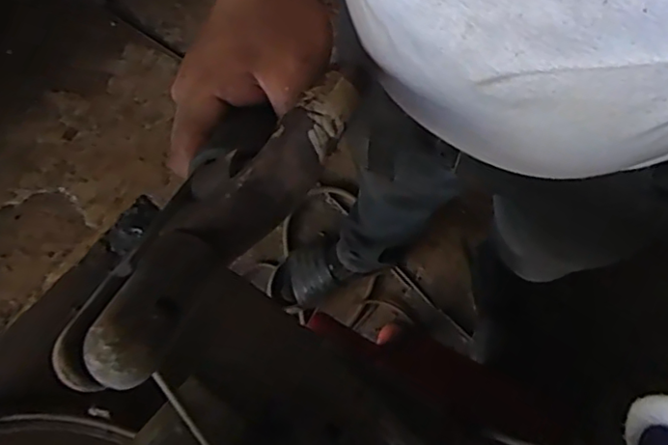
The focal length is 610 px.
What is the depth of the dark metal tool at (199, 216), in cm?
24.7
